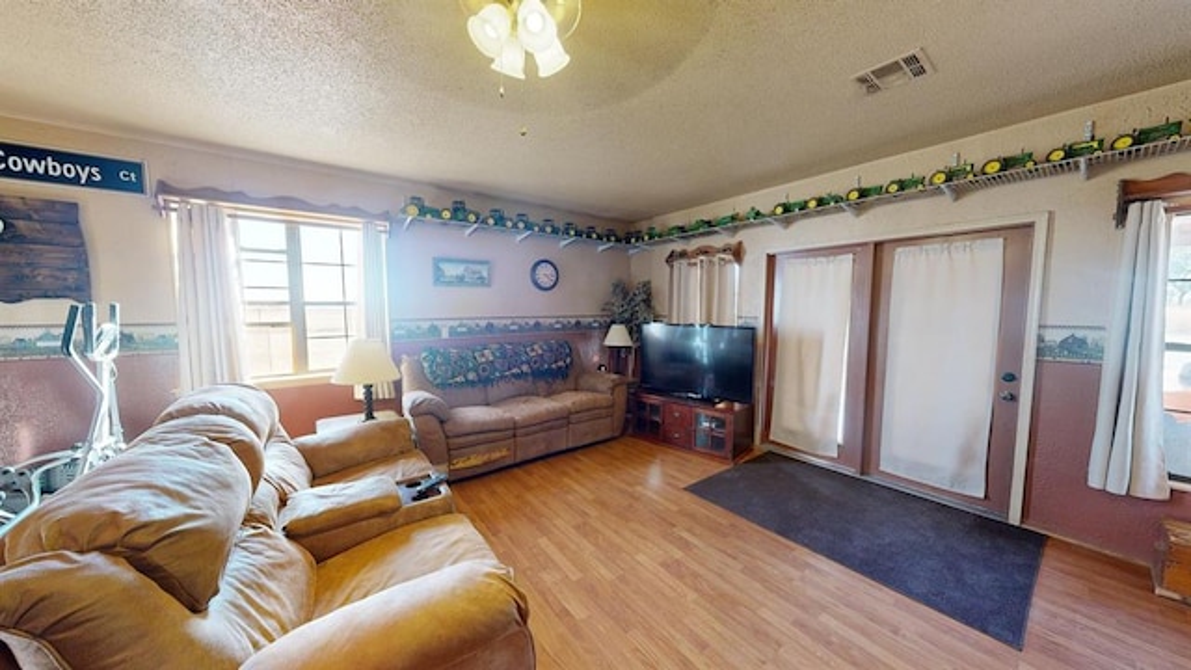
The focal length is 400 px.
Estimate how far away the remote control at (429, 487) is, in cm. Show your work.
Edges: (409, 496), (446, 479)
Actual size parallel to the image plane: about 19.1 cm
Size in the image = sqrt((446 - 409)^2 + (496 - 479)^2) = 41 px
Depth = focal length * actual size / size in the image = 400 * 19.1 / 41 = 186.3 cm
